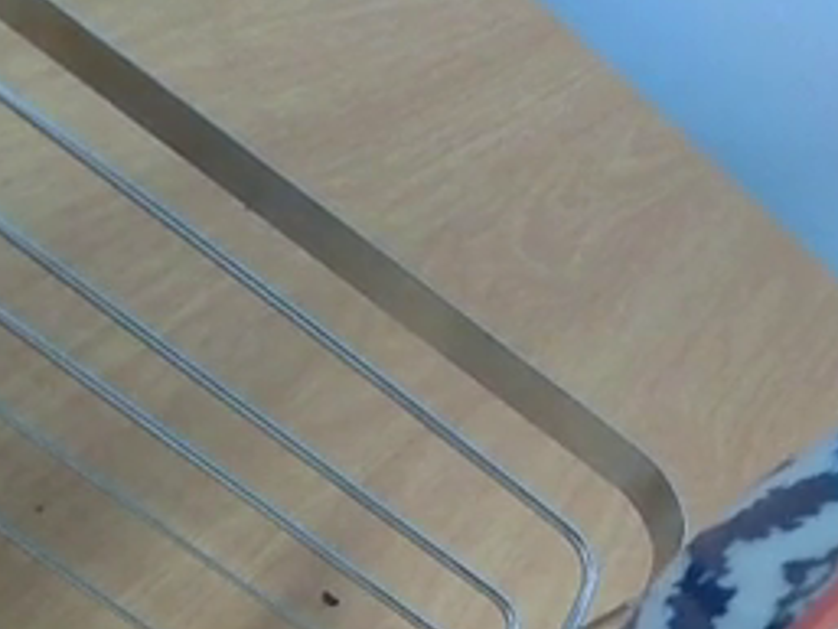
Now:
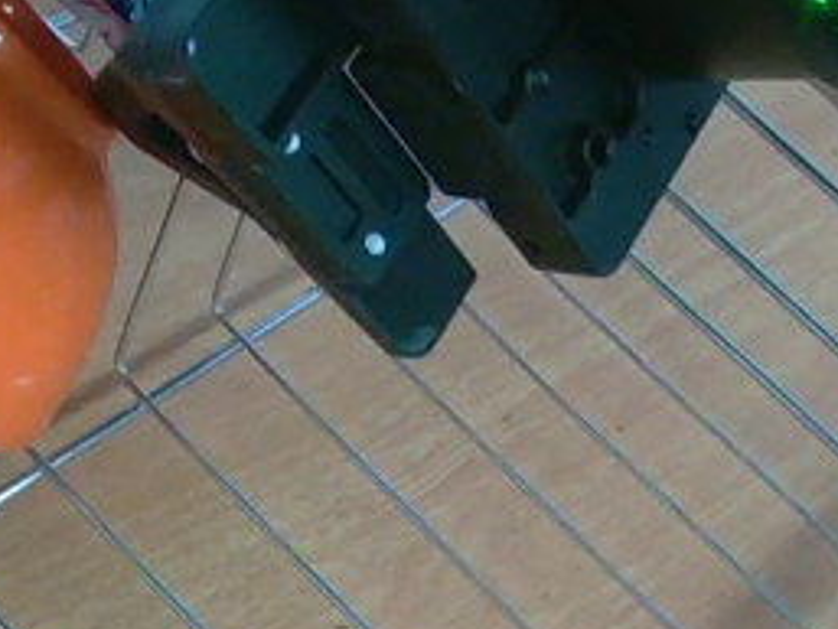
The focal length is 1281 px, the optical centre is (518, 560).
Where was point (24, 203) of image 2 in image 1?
out of view
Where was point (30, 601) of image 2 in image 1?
out of view
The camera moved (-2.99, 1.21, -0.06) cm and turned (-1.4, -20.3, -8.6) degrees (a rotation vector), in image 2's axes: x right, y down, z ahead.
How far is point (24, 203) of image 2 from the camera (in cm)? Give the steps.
In image 1: out of view, so can't triangulate
Depth by eye ≈ 21.6 cm
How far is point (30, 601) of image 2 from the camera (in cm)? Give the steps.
In image 1: out of view, so can't triangulate
Depth by eye ≈ 29.8 cm
